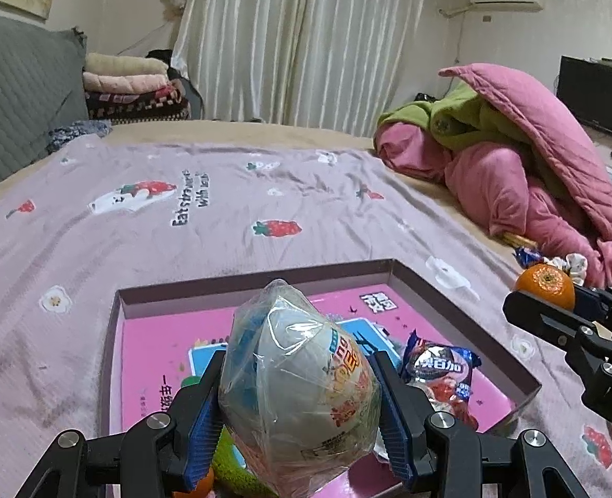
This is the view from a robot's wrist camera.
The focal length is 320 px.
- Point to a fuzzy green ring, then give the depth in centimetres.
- I don't see a fuzzy green ring.
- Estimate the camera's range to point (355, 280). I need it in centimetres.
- I'd say 35.2 centimetres.
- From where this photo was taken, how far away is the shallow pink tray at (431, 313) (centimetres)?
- I'd say 31.2 centimetres.
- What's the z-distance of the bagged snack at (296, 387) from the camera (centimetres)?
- Roughly 6.9 centimetres.
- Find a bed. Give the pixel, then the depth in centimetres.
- (205, 210), 49.1 centimetres
